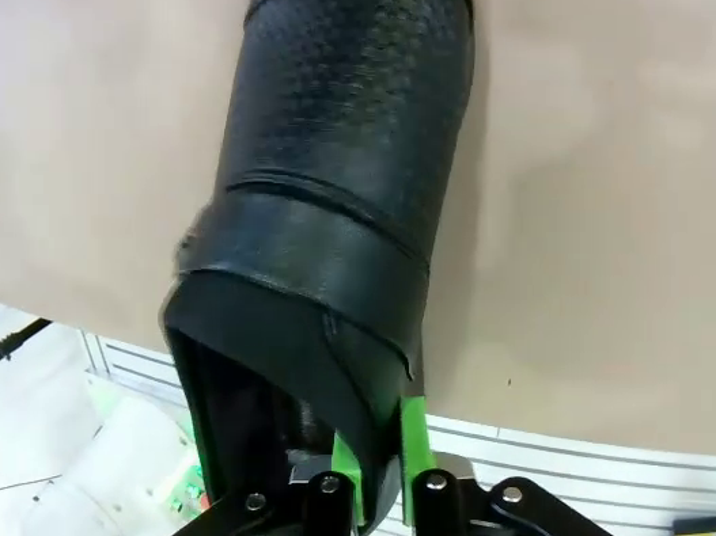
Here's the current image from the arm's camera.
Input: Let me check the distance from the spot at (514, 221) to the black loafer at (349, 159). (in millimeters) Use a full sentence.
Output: The distance from the spot at (514, 221) to the black loafer at (349, 159) is 90 mm.
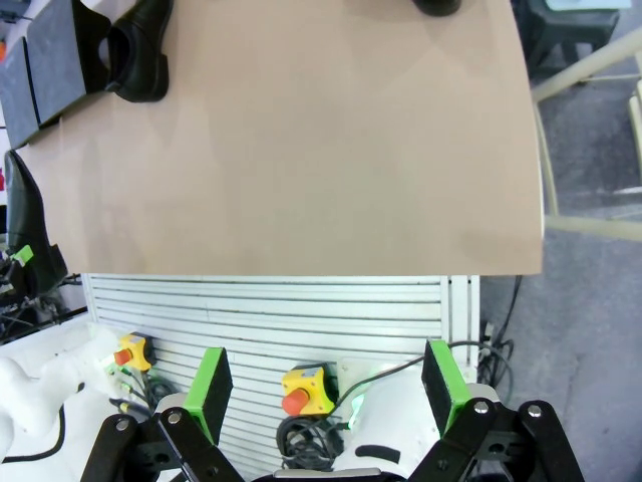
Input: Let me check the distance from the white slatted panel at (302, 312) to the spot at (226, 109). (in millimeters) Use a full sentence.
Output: The distance from the white slatted panel at (302, 312) to the spot at (226, 109) is 367 mm.
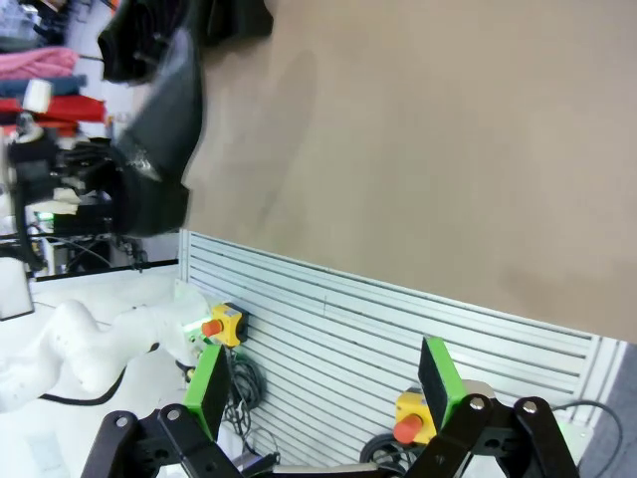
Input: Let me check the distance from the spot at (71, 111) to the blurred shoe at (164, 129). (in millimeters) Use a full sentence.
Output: The distance from the spot at (71, 111) to the blurred shoe at (164, 129) is 1595 mm.
